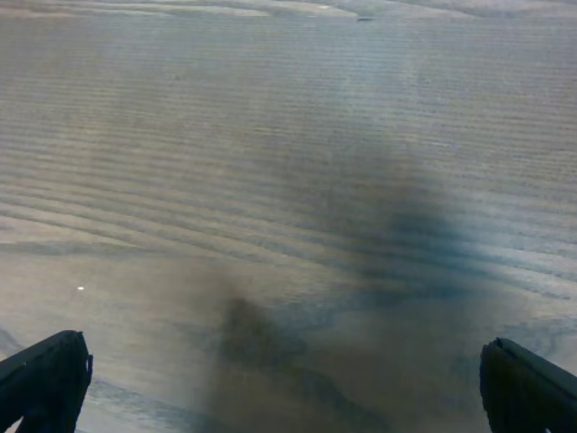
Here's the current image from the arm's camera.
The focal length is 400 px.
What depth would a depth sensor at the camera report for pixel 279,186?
0.214 meters
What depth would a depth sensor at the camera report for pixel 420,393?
0.161 meters
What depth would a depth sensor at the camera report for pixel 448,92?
0.229 meters
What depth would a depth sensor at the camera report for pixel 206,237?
0.206 meters
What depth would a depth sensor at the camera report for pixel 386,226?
0.196 meters
